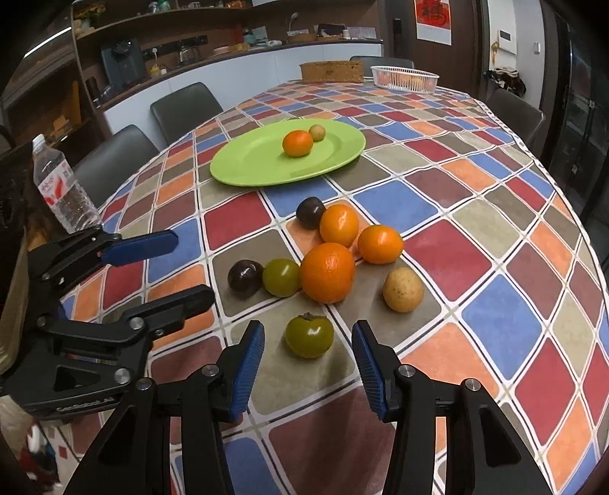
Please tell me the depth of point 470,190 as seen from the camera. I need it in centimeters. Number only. 22.6
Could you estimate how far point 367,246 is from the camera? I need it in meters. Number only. 0.166
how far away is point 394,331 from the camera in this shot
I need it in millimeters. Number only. 143
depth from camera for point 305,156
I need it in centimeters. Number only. 29.4
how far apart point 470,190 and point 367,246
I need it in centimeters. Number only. 18.2
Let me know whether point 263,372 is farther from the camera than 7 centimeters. Yes
